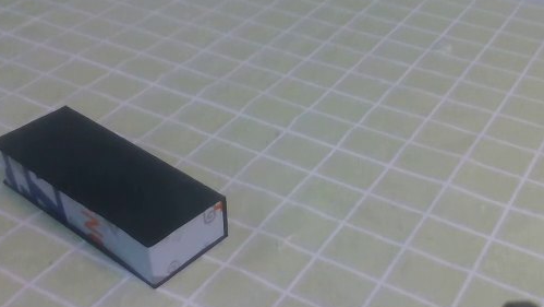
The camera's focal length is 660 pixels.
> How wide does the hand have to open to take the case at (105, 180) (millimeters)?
75 mm
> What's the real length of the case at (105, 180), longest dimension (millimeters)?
168 mm
